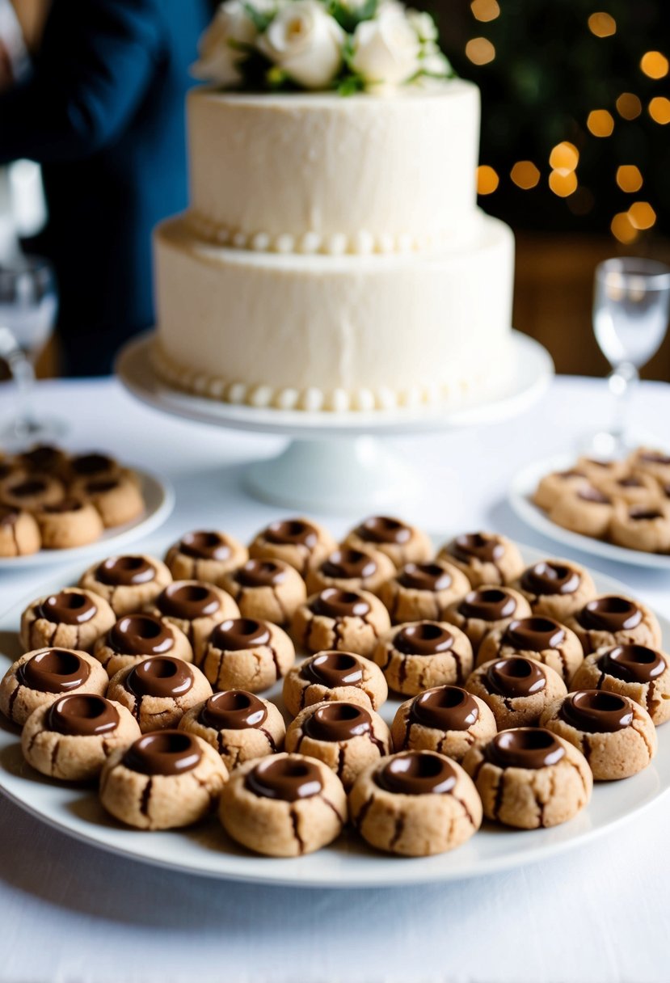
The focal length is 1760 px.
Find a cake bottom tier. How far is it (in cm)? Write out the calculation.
Position in the image: (336, 323)
Endpoints: (159, 321), (510, 323)
Apparent span = sqrt((510 - 159)^2 + (323 - 321)^2) = 351 px
Actual span: about 21.6 cm
Distance = focal length * actual span / apparent span = 1760 * 21.6 / 351 = 108.3 cm
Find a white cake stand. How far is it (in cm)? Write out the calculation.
Position in the image: (337, 437)
Endpoints: (136, 396), (543, 390)
Apparent span = sqrt((543 - 136)^2 + (396 - 390)^2) = 407 px
Actual span: about 26.2 cm
Distance = focal length * actual span / apparent span = 1760 * 26.2 / 407 = 113.3 cm
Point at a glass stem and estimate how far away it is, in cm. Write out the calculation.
Position in the image: (622, 398)
Endpoints: (618, 447), (625, 362)
Apparent span = sqrt((625 - 618)^2 + (447 - 362)^2) = 85 px
Actual span: about 5.9 cm
Distance = focal length * actual span / apparent span = 1760 * 5.9 / 85 = 122.2 cm
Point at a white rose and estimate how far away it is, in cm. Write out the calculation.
Position in the image: (386, 48)
Endpoints: (382, 83), (390, 7)
Apparent span = sqrt((390 - 382)^2 + (83 - 7)^2) = 76 px
Actual span: about 4.6 cm
Distance = focal length * actual span / apparent span = 1760 * 4.6 / 76 = 106.5 cm
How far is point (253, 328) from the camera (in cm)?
108.0
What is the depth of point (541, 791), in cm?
77.2
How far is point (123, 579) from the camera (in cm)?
93.5
